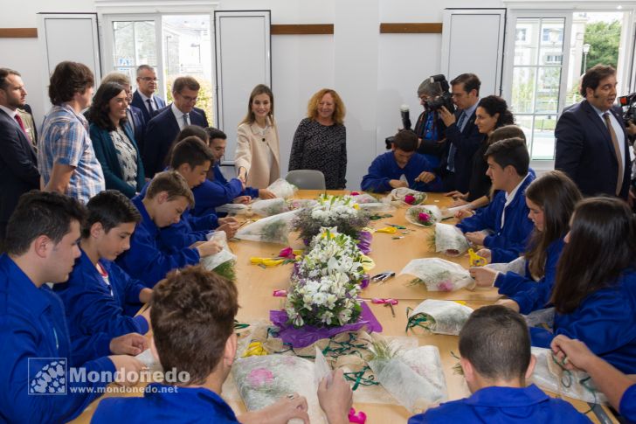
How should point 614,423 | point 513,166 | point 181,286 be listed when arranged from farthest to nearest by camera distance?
1. point 513,166
2. point 614,423
3. point 181,286

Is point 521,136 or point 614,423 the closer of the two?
point 614,423

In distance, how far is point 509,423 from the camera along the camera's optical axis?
1.27m

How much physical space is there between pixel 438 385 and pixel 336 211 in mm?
1611

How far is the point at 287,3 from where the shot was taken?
23.1ft

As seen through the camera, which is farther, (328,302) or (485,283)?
(485,283)

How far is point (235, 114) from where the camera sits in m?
7.16

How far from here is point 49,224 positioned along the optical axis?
5.67 ft

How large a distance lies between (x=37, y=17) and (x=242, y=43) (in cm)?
261

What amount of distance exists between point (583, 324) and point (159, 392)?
4.47ft

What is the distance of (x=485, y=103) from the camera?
4227 millimetres

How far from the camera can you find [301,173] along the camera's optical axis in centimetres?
529

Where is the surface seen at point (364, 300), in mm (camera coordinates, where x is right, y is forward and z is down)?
(206, 2545, 389)

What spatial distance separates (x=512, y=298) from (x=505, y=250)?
0.76m

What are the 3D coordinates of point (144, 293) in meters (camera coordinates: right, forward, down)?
(-0.74, 2.47, 0.35)

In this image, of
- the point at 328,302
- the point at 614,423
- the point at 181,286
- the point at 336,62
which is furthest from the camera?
the point at 336,62

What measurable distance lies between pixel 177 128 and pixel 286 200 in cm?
131

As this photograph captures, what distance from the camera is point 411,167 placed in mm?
5004

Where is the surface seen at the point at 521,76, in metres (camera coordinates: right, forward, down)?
(2.47, 7.02, -1.65)

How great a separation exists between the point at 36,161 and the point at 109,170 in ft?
1.90

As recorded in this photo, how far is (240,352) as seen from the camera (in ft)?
6.55

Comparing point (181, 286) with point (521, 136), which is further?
point (521, 136)

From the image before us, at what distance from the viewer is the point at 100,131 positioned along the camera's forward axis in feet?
13.3
